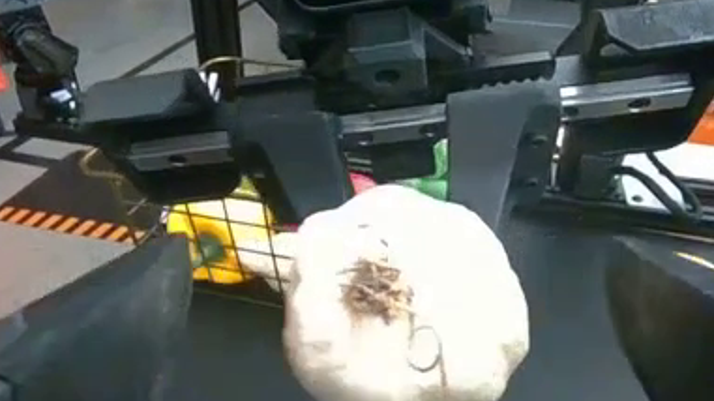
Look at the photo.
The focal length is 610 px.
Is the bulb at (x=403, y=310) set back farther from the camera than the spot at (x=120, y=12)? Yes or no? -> no
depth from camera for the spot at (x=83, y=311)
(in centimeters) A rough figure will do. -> 7 centimeters
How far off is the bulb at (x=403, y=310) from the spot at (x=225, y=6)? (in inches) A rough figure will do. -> 20 inches
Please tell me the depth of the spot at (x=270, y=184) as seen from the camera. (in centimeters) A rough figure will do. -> 17 centimeters
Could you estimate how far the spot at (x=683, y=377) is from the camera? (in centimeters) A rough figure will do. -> 9 centimeters
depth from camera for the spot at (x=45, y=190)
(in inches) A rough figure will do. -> 88 inches
